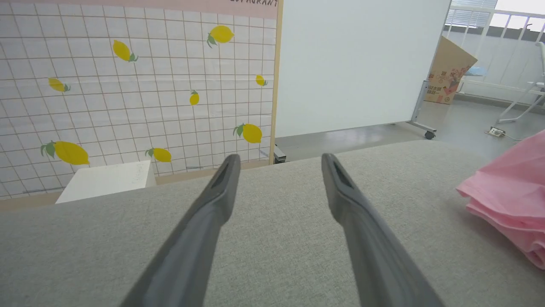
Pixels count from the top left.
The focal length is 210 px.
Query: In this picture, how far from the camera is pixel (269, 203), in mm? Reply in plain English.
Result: The depth of pixel (269, 203) is 258 millimetres.
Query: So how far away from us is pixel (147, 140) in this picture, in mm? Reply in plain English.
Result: From where the picture was taken, pixel (147, 140) is about 696 millimetres away.
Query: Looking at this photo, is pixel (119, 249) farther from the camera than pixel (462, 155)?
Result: No
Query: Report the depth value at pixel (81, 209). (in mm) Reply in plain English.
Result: From the look of it, pixel (81, 209) is 236 millimetres from the camera.
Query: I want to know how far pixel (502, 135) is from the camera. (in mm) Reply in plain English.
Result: Seen from the camera, pixel (502, 135) lies at a depth of 1527 millimetres.
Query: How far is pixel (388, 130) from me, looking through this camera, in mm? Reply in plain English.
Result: Seen from the camera, pixel (388, 130) lies at a depth of 1429 millimetres.
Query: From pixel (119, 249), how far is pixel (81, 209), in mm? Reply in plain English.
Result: The straight-line distance between pixel (119, 249) and pixel (81, 209) is 98 millimetres.
